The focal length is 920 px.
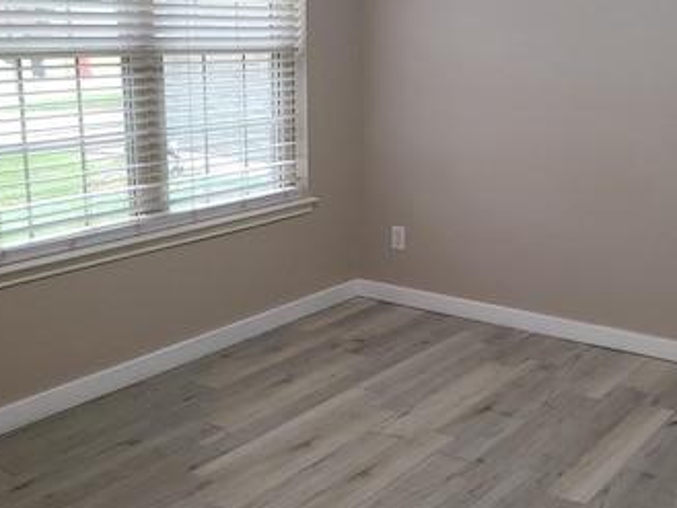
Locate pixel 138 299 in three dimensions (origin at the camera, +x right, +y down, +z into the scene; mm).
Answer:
(-766, 174, 3740)

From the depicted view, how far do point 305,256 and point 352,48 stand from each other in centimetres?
105

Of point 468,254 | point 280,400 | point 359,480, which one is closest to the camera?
point 359,480

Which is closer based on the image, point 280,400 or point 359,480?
point 359,480

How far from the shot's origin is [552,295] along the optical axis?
13.7ft

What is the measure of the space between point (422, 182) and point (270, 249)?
821 mm

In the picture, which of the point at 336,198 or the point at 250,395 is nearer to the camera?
the point at 250,395

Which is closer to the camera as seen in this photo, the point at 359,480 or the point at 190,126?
the point at 359,480

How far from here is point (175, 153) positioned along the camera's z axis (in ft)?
12.6

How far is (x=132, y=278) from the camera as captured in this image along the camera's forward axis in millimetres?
3707

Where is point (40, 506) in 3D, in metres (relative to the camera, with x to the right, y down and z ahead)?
(-0.87, 0.74, 2.89)

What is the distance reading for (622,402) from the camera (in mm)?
3467

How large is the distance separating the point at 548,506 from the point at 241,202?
6.55 ft

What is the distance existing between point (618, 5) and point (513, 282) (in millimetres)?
1359

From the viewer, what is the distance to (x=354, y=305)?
4.70m

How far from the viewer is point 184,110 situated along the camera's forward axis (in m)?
3.83

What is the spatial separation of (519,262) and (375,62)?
3.99ft

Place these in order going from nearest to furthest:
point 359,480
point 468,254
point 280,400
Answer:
point 359,480 → point 280,400 → point 468,254

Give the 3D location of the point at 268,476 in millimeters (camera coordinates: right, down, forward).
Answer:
(-216, 707, 3021)

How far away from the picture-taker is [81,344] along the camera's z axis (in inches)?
140

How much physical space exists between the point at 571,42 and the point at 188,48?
1.59 metres

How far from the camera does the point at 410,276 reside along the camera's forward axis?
465 cm

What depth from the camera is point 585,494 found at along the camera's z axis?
9.29ft
